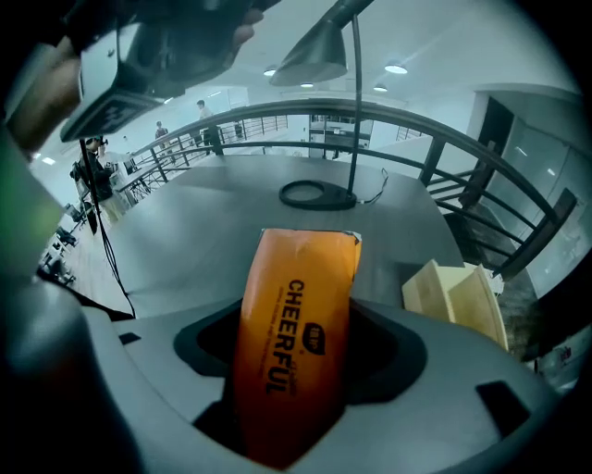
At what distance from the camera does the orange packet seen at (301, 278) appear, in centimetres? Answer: 10.0
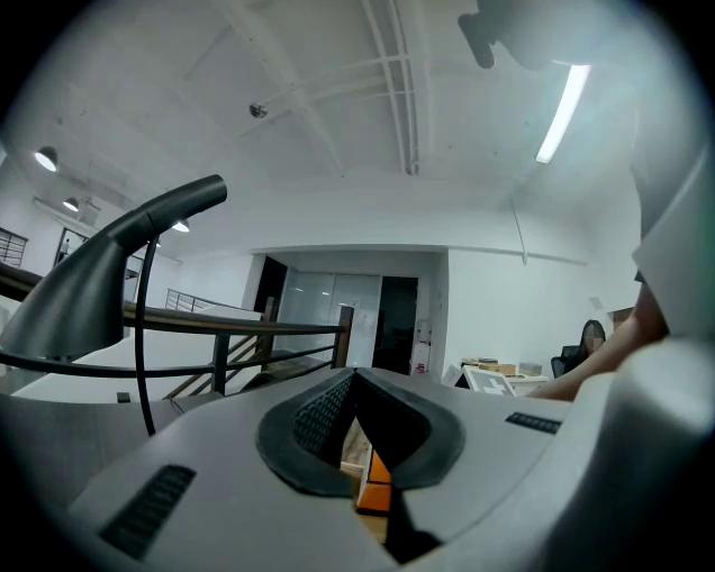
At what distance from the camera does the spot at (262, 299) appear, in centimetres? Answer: 356.9
